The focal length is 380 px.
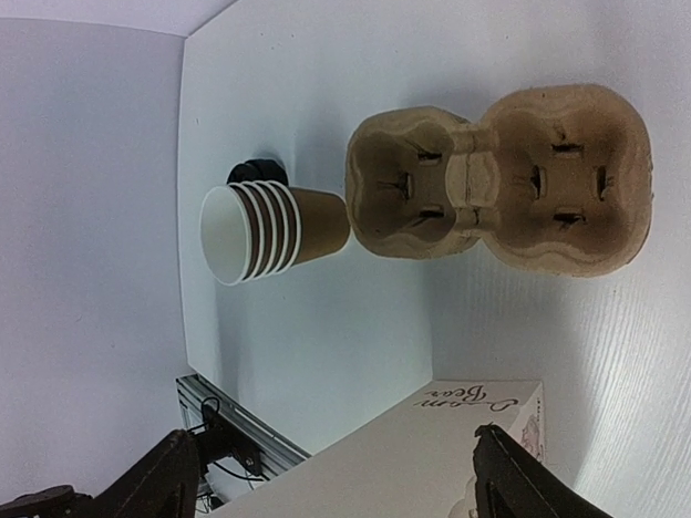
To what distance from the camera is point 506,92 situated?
0.273 m

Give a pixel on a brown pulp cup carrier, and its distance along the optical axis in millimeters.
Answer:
(501, 177), 207 millimeters

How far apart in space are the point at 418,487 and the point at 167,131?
75.4 centimetres

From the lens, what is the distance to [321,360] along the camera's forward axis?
1.526ft

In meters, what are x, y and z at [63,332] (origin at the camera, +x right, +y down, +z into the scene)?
(-0.534, 0.140, 0.577)

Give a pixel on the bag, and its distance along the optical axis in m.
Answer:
(434, 459), 0.176 m

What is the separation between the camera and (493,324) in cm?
30.8

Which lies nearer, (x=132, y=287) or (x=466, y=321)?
(x=466, y=321)

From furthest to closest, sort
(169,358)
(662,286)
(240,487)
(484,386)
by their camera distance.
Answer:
(169,358) → (240,487) → (484,386) → (662,286)

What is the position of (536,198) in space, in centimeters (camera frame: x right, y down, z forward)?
(12.6, -4.0, 22.8)

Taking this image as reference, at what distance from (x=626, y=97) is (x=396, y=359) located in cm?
32.0

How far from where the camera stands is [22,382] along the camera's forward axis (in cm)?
51.7

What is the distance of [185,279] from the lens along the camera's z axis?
0.731 meters

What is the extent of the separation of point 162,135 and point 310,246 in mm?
524

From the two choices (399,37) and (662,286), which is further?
(399,37)

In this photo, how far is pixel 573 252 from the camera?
183mm

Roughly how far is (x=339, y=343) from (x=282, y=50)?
38.5 centimetres

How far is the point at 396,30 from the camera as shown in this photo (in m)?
0.333

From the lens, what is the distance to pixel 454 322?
0.333 metres
